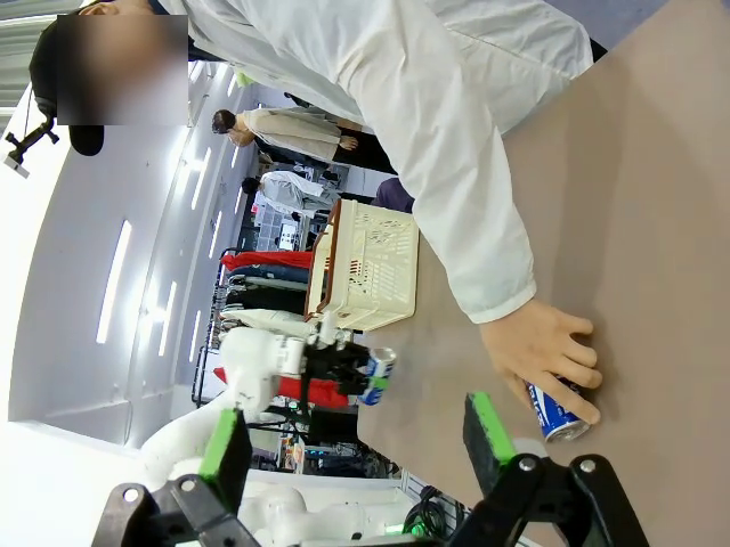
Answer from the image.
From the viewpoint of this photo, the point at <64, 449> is 1583 millimeters away.
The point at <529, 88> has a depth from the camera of 565 millimeters.
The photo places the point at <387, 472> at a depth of 3100 millimeters.
